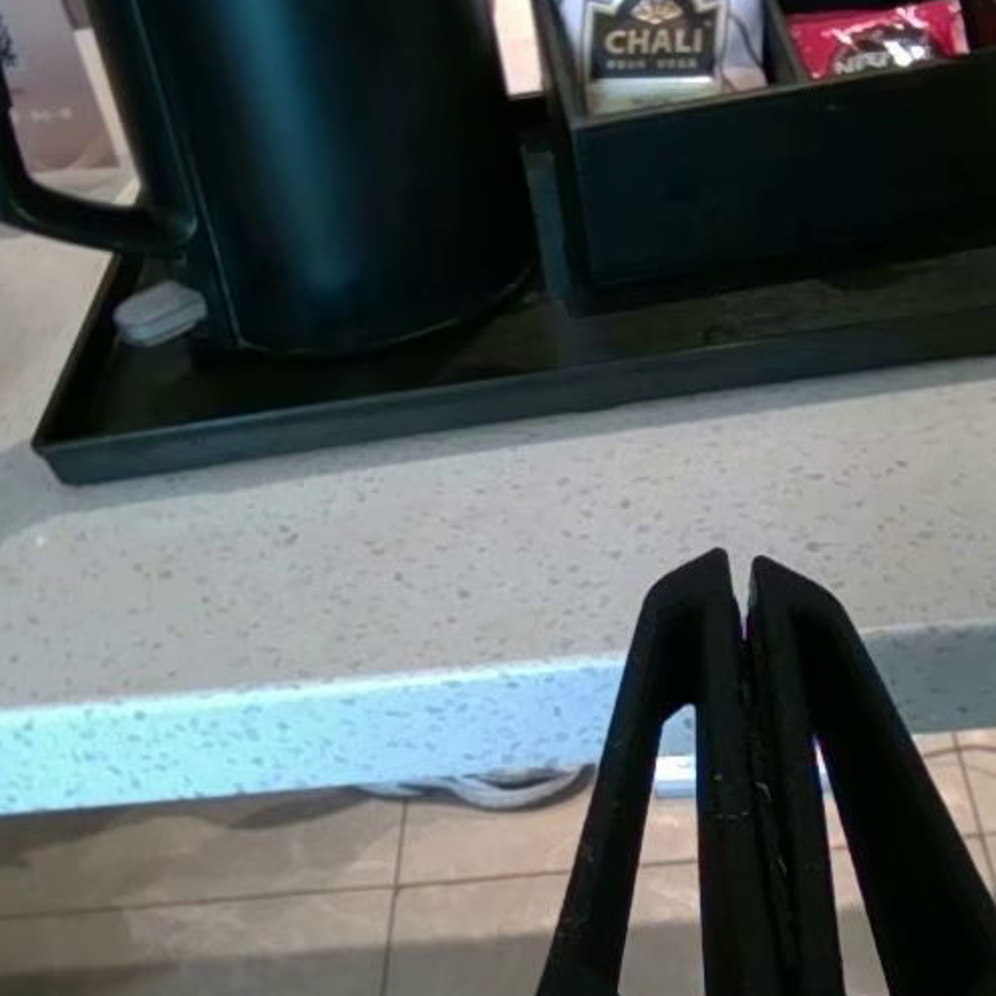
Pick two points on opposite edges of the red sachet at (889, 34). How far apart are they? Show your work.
Physical size ≈ 6.3 cm
Endpoints: (798, 48), (963, 23)
Apparent size = √((963 − 798)² + (48 − 23)²) = 167 px
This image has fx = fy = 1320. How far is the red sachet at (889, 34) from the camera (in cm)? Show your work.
Depth = focal length × physical size ÷ apparent size = 1320 × 6.3 ÷ 167 = 49.8 cm
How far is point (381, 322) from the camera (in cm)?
46.1
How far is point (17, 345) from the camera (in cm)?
51.1
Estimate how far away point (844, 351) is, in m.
0.427
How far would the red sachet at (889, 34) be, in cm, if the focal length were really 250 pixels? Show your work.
Depth = focal length × physical size ÷ apparent size = 250 × 6.3 ÷ 167 = 9.4 cm
